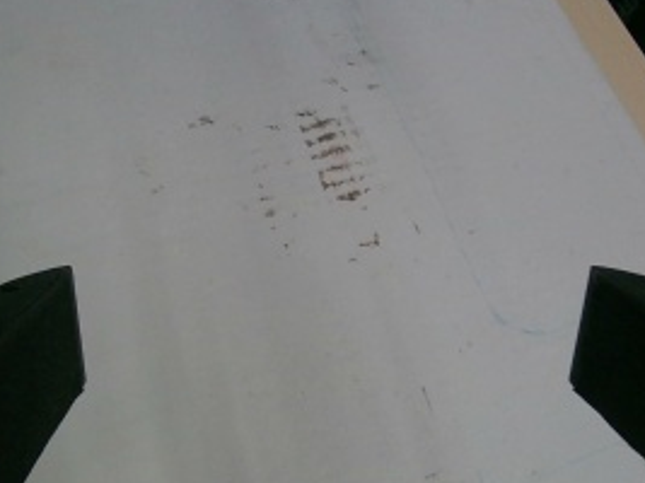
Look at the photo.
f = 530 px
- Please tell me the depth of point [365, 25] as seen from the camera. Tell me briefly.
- About 0.406 metres from the camera.
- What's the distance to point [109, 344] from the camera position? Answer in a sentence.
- Its depth is about 0.259 metres.
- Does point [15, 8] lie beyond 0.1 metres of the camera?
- yes
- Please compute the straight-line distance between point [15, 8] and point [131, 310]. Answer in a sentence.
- It comes to 0.218 metres.
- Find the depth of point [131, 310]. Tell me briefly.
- Looks like 0.269 metres.
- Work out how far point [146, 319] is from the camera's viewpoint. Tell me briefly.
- Roughly 0.269 metres from the viewpoint.
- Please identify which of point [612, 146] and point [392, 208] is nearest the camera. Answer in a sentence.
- Point [392, 208] is closest.
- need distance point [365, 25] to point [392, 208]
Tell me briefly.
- roughly 0.157 metres
